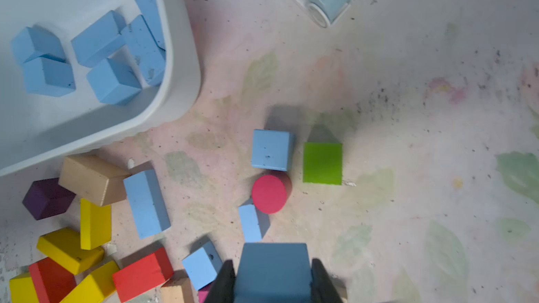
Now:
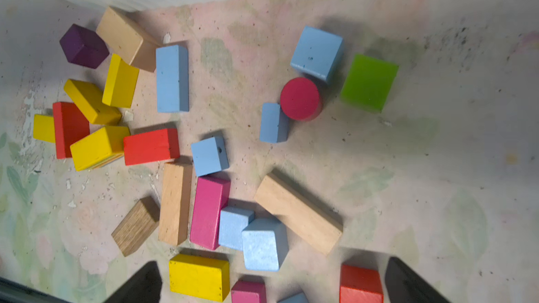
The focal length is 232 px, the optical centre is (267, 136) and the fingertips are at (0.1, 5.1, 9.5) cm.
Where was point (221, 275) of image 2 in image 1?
out of view
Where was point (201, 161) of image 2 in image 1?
[196, 275]
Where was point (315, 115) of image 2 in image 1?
[286, 204]
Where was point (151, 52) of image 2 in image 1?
[119, 184]
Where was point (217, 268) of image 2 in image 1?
out of view
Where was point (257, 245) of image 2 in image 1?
out of view
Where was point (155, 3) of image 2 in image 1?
[112, 141]
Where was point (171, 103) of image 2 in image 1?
[151, 227]
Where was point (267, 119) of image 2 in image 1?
[246, 217]
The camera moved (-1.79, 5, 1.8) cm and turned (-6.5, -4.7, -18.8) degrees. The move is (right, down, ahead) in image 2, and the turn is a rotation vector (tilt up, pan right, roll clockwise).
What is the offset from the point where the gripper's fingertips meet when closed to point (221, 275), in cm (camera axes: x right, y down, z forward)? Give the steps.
In image 1: out of view, so can't triangulate
Depth: about 21.7 cm
Right of the camera: about -4.3 cm
Down from the camera: about 12.1 cm
Offset = (right, down, depth) - fingertips = (-4.3, 12.1, 21.7) - (0.1, 5.1, 9.5) = (-4.4, 7.0, 12.2) cm
Between the fingers? no
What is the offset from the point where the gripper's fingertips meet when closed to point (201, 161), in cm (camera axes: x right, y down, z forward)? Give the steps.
In image 1: (196, 275)
Lens distortion: small, but non-square pixels can throw off triangulation
Depth: about 22.0 cm
Right of the camera = (x - centre x) * depth / focal length = (201 - 267) * 22.0 / 232 = -6.3 cm
Down from the camera = (y - centre y) * depth / focal length = (161 - 136) * 22.0 / 232 = 2.4 cm
Offset = (right, down, depth) - fingertips = (-6.3, 2.4, 22.0) - (0.1, 5.1, 9.5) = (-6.4, -2.7, 12.5) cm
Between the fingers? no
